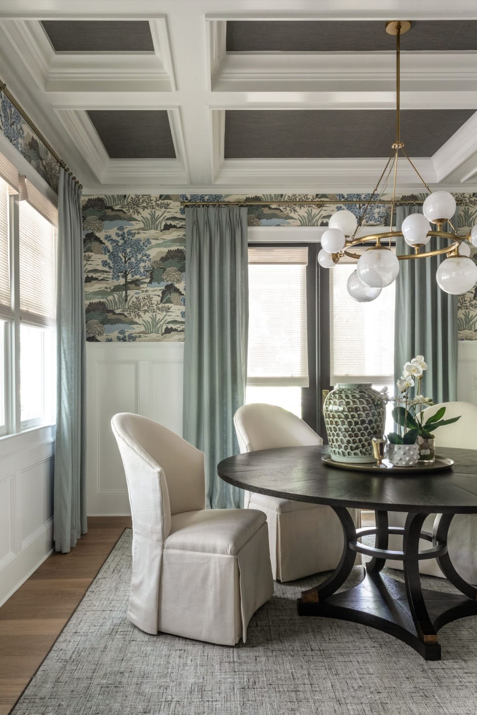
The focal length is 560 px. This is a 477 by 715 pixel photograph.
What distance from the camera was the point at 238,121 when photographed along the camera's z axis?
356 cm

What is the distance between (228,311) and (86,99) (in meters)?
1.85

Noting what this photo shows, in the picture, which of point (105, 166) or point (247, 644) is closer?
point (247, 644)

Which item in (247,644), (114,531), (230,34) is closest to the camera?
(247,644)

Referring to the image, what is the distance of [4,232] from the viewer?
2.95m

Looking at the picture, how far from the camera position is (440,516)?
266cm

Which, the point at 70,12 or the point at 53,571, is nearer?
the point at 70,12

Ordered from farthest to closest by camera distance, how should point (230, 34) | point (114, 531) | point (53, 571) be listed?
point (114, 531), point (53, 571), point (230, 34)

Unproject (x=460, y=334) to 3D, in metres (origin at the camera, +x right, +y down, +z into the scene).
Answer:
(1.79, -0.18, 4.50)

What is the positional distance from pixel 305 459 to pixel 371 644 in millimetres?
845

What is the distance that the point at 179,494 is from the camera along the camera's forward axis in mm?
2730

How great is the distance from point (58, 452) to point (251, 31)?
2.58 metres

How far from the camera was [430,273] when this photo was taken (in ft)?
14.5

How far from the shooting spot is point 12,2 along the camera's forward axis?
2.24 meters

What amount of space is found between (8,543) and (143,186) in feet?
9.30

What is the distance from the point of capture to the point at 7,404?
117 inches

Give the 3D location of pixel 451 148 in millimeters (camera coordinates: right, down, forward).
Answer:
(1496, -1470, 3920)

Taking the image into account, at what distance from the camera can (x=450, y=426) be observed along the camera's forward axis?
344 cm

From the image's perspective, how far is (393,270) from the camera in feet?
7.66

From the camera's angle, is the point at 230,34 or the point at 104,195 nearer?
the point at 230,34

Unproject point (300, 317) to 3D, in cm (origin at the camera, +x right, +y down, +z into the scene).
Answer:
(51, -33, 457)

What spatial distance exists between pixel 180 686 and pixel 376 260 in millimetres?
1784

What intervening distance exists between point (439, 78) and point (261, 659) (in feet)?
9.65
